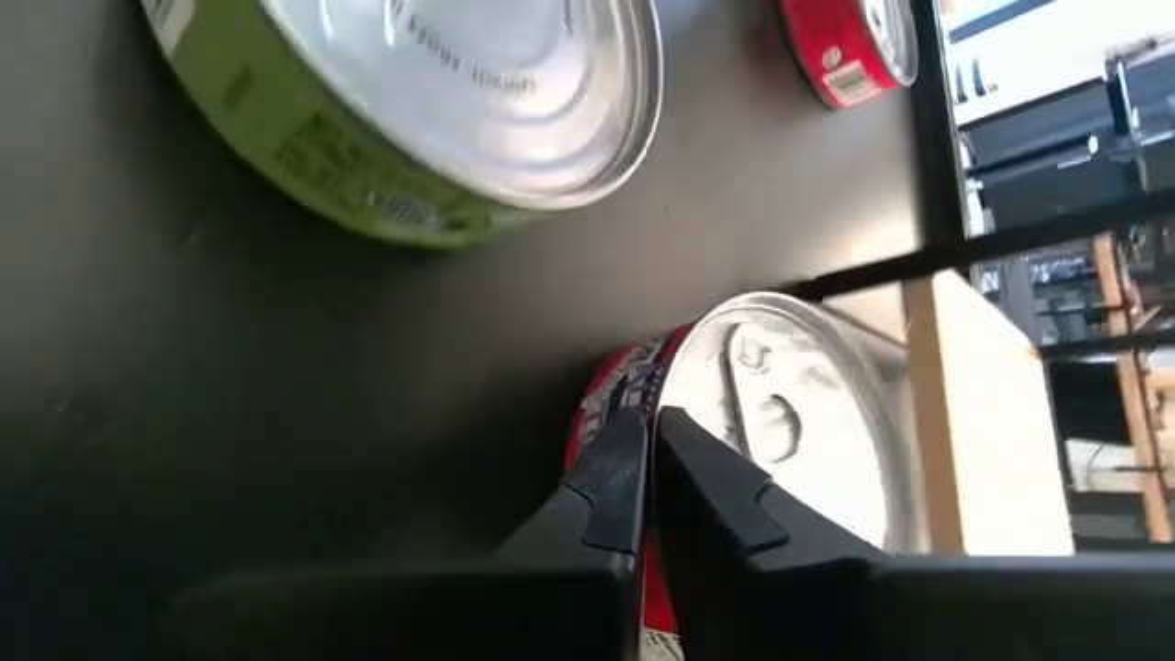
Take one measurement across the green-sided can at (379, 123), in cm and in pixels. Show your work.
True span ≈ 7.5 cm
Edge pixels: (210, 123), (656, 123)
Span in the image = 656 - 210 = 446 px
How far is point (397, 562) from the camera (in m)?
0.100
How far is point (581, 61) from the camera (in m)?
0.111
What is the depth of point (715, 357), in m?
0.136
